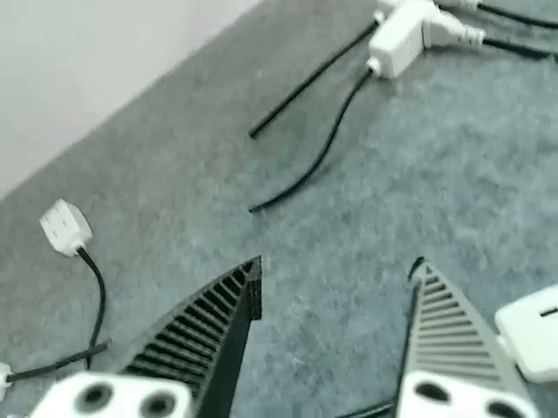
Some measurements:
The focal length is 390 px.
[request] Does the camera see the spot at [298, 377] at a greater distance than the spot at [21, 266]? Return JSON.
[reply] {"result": false}
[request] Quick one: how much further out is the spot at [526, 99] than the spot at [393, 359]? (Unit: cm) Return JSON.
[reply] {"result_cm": 3}
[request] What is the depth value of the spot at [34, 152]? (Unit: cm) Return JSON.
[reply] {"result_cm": 44}
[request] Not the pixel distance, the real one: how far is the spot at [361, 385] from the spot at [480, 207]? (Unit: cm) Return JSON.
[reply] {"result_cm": 10}
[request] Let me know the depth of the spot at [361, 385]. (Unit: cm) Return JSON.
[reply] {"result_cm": 18}
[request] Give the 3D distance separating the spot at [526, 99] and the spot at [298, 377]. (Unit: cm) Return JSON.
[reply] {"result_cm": 19}
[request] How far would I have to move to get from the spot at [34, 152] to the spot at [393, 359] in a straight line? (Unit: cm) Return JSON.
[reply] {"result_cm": 43}
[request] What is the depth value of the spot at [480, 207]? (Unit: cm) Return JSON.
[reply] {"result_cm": 19}
